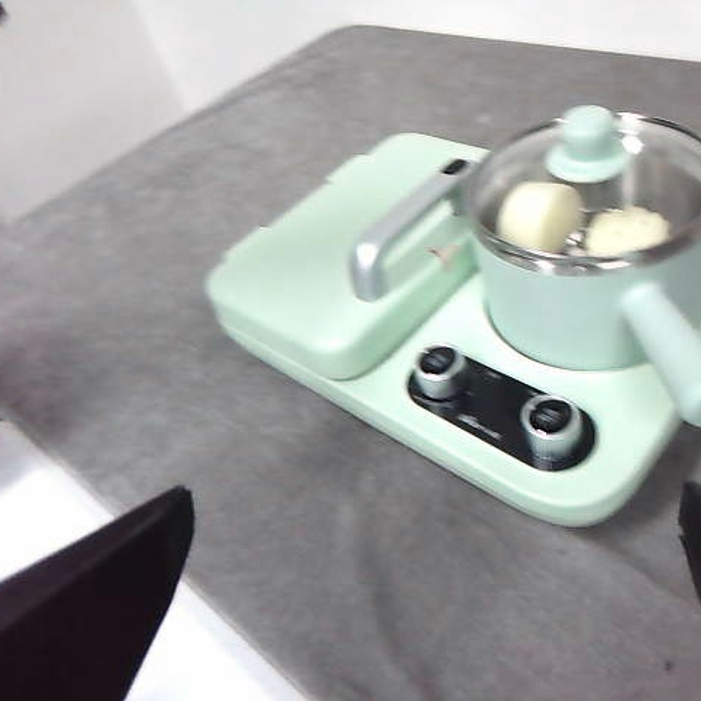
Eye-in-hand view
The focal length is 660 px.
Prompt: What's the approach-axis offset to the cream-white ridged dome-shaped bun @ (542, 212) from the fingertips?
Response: about 327 millimeters

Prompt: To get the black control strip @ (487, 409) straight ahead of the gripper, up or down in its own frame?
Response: down

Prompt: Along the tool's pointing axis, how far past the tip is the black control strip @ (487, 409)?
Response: about 265 millimeters

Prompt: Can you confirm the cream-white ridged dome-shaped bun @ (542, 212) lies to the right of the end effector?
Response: yes

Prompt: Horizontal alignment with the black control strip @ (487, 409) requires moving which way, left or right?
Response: right

